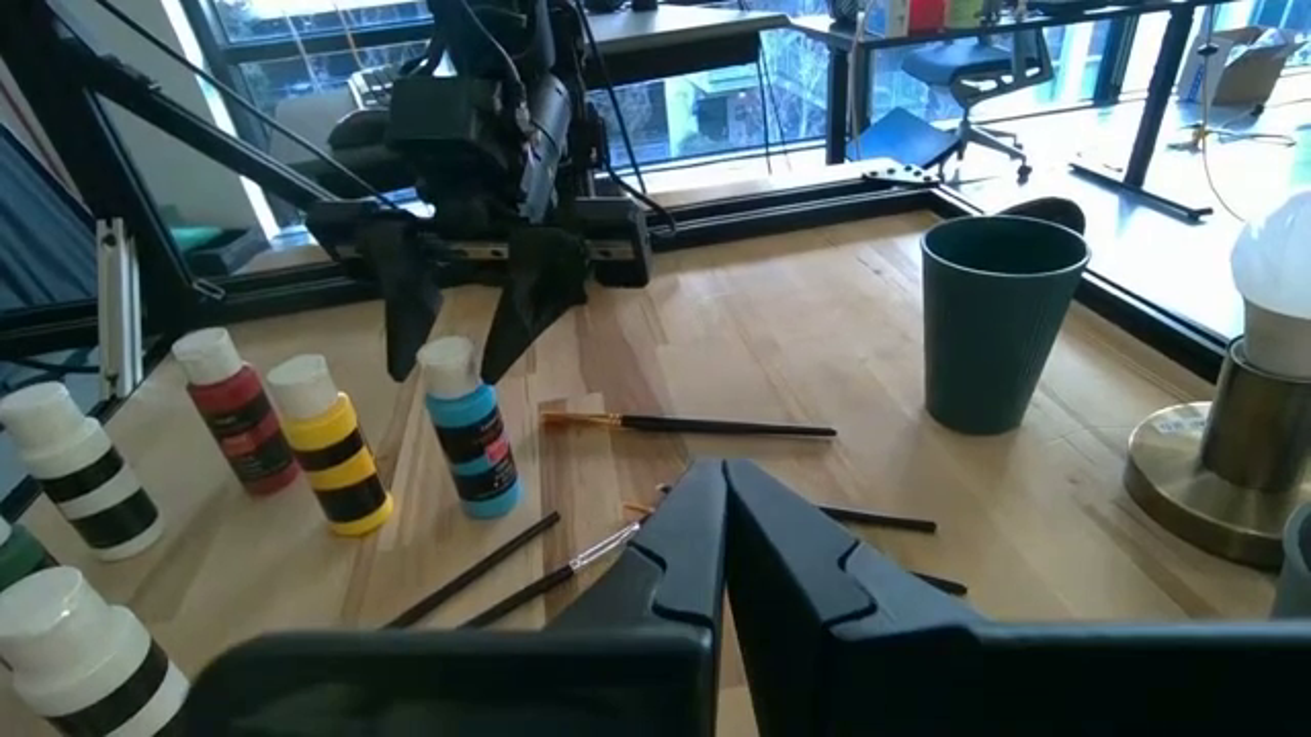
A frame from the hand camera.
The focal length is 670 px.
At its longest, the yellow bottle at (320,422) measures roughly 10 cm.
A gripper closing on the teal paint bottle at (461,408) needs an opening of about 3 cm.
